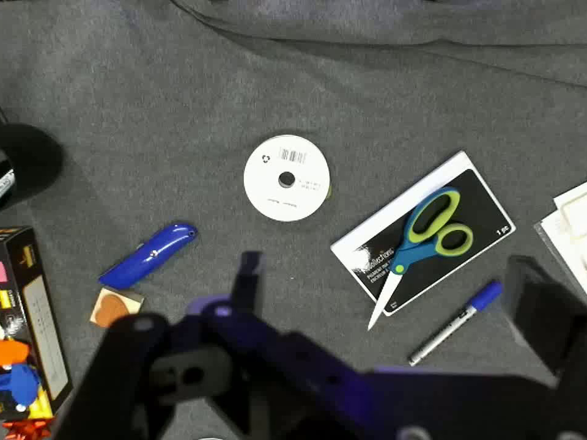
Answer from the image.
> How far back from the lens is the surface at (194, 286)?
Approx. 0.591 m
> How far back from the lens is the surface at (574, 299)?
Approx. 0.126 m
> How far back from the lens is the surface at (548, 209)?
Approx. 0.545 m
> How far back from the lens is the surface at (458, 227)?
Approx. 0.526 m
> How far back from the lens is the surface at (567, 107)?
Approx. 0.509 m
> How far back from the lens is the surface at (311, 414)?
Approx. 0.080 m
